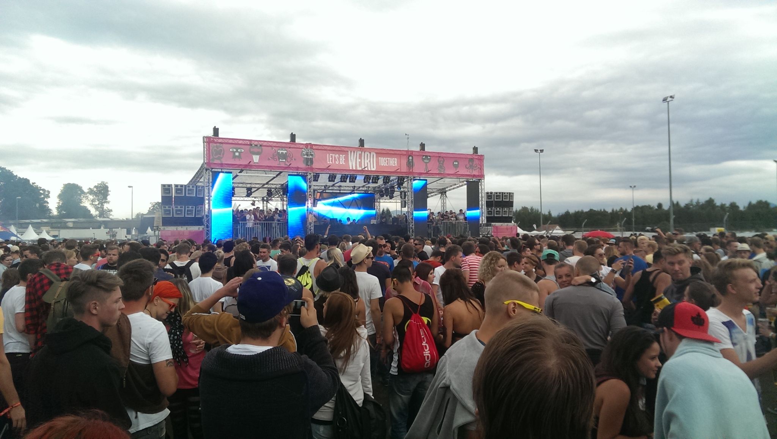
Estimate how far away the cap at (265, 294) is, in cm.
219.8
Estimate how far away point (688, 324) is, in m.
2.299
